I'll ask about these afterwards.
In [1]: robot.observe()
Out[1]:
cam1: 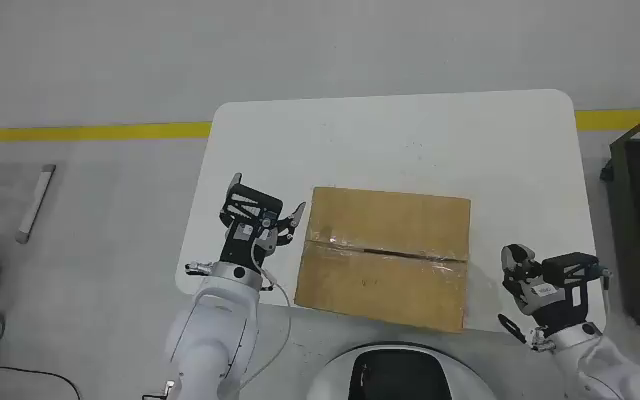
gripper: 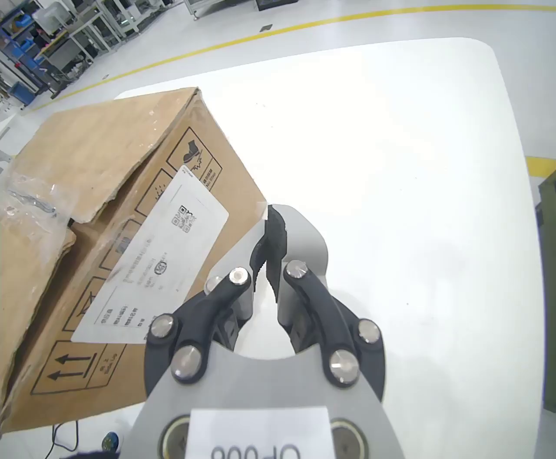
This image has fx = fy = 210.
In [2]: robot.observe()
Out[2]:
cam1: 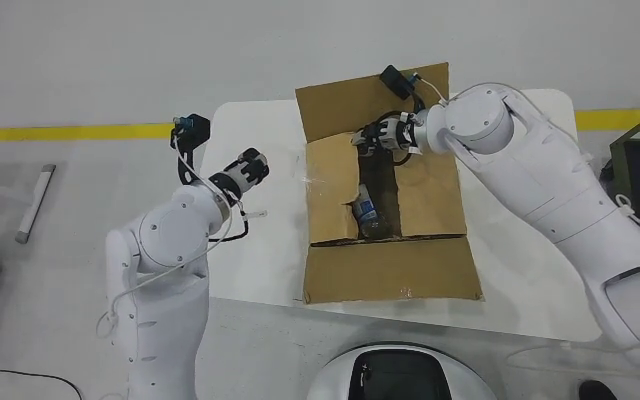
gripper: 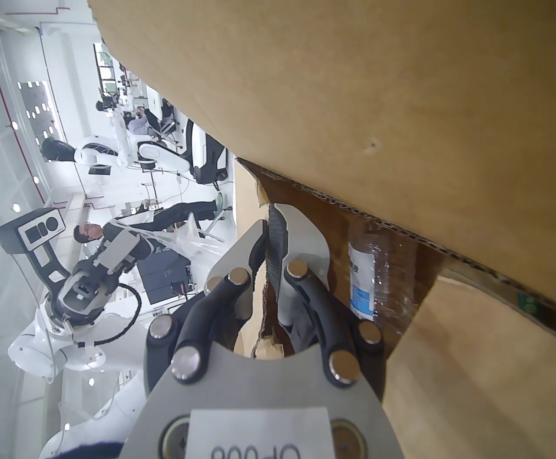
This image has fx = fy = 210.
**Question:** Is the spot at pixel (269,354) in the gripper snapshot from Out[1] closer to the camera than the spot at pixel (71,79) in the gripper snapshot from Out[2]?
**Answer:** Yes.

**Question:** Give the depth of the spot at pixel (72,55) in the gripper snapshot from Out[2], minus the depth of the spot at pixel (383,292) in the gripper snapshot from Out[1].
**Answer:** 414.5 centimeters.

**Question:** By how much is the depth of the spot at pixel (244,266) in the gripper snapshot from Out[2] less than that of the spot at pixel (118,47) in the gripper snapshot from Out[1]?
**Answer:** 355.1 centimeters.

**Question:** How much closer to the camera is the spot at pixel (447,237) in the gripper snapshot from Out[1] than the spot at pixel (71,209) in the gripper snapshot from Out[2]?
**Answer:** 524.2 centimeters.

